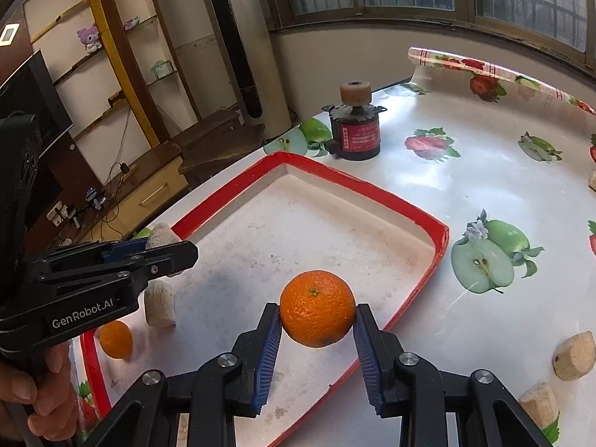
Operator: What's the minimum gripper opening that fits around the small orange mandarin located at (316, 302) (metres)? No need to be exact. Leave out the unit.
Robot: 0.03
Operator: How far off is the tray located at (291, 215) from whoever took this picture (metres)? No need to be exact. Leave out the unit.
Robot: 0.25
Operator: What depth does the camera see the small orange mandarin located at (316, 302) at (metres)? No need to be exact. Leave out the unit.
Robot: 0.11
